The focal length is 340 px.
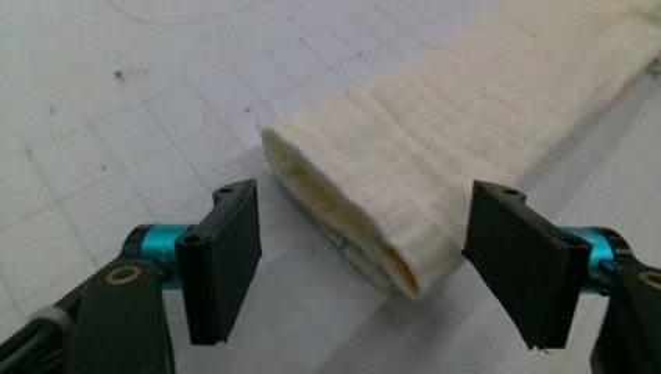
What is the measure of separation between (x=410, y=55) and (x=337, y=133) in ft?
0.30

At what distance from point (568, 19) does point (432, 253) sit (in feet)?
0.56

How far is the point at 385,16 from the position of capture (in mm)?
191

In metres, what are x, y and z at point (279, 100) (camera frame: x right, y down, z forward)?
(-0.022, -0.037, 0.145)

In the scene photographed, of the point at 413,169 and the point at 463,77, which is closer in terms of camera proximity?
the point at 413,169

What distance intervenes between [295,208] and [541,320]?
0.262ft

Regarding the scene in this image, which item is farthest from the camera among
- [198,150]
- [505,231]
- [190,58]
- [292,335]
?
[190,58]

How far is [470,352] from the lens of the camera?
4.26 inches

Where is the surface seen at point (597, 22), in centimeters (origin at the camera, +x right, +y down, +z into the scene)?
(15.3, -9.4, 19.2)

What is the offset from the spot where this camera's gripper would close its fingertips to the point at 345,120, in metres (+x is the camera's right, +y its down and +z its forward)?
(-0.005, -0.030, 0.003)

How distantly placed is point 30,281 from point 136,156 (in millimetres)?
48

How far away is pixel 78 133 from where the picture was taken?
0.392 ft

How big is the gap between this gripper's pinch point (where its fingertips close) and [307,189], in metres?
0.02

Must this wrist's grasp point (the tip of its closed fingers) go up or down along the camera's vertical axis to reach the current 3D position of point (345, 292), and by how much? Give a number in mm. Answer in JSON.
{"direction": "down", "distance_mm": 27}

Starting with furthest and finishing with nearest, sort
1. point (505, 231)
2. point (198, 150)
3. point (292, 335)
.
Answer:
point (198, 150)
point (292, 335)
point (505, 231)

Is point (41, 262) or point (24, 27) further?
point (24, 27)

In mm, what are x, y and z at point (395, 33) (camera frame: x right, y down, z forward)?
(35, -84, 185)

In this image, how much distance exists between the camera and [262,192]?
12.2 cm

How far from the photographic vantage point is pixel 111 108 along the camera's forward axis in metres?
0.13

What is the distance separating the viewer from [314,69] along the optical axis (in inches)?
6.24

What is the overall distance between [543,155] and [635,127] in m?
0.10

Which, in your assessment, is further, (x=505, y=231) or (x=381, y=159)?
(x=381, y=159)

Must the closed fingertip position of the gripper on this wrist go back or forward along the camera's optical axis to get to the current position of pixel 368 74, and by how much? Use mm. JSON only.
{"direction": "forward", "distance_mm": 51}

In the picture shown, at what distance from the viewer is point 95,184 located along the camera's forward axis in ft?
0.37

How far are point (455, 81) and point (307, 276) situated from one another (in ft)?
0.32

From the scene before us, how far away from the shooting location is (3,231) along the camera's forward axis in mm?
100

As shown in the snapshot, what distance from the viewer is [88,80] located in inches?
5.16
